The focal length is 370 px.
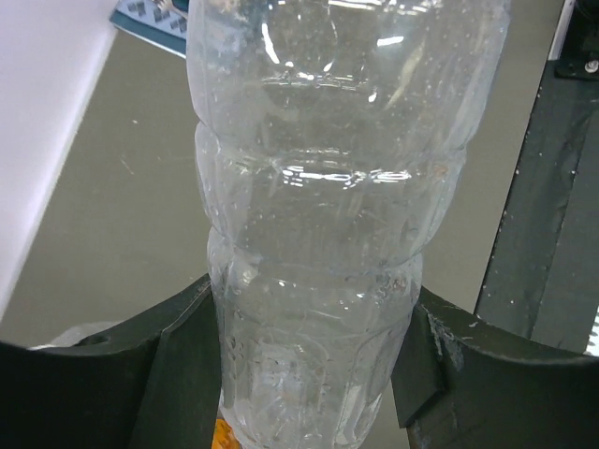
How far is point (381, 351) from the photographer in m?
0.092

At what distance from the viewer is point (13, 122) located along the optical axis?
23.26 inches

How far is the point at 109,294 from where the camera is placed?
0.575m

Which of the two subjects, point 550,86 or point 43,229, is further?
point 43,229

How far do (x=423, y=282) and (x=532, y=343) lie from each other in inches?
15.66

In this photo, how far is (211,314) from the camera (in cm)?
10.9

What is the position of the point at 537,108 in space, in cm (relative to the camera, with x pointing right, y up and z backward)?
(29.1, 14.6, -45.1)

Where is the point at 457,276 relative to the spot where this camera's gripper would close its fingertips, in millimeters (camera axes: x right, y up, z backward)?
(185, -43, -294)

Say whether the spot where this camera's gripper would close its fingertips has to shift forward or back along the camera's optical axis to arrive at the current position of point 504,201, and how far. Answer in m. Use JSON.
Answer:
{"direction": "forward", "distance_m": 0.295}

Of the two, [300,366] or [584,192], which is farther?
[584,192]

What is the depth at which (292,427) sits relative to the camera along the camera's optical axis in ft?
0.332

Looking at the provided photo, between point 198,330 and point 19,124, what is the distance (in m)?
0.696

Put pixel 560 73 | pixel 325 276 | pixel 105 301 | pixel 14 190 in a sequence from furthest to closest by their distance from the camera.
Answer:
pixel 14 190, pixel 105 301, pixel 560 73, pixel 325 276

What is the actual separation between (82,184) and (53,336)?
25.6 cm

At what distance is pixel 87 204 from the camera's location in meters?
0.619

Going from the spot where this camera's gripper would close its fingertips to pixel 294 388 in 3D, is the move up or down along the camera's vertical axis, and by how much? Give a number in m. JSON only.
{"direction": "down", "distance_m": 0.024}

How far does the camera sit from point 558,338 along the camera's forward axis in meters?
0.399

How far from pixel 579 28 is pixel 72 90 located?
2.594 ft

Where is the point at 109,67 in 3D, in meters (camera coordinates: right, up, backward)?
(-0.357, 0.288, -0.662)

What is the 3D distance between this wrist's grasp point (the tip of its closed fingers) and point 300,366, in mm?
60

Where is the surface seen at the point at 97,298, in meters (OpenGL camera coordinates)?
(-0.330, -0.118, -0.579)

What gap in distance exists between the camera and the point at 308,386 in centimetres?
9.4

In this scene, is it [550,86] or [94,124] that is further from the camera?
[94,124]

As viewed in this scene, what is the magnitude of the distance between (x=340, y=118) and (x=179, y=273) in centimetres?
52.3

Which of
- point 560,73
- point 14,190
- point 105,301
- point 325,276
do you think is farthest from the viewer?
point 14,190

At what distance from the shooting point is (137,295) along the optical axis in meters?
0.561

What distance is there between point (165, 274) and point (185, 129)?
9.20 inches
